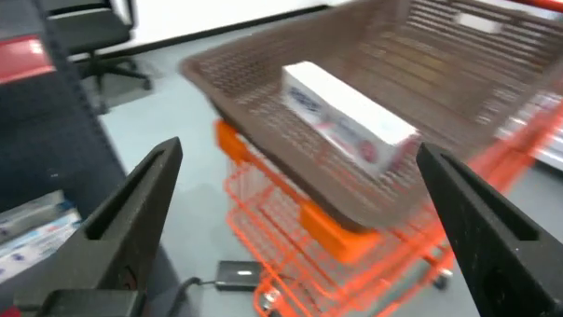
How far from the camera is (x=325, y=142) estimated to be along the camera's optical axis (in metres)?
0.432

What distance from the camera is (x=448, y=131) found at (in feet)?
1.458

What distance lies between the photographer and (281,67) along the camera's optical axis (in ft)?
1.783

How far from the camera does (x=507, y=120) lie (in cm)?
31.0

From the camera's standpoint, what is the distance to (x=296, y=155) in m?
0.299

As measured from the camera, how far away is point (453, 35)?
57.7cm

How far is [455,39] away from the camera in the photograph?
577 millimetres

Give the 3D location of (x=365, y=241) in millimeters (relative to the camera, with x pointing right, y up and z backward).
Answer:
(81, -81, -294)

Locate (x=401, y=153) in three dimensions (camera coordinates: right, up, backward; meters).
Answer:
(0.138, 0.006, -0.351)

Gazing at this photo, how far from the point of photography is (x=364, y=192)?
1.237ft

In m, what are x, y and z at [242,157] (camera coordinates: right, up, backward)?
(-0.055, 0.002, -0.434)

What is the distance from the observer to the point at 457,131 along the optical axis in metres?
0.443
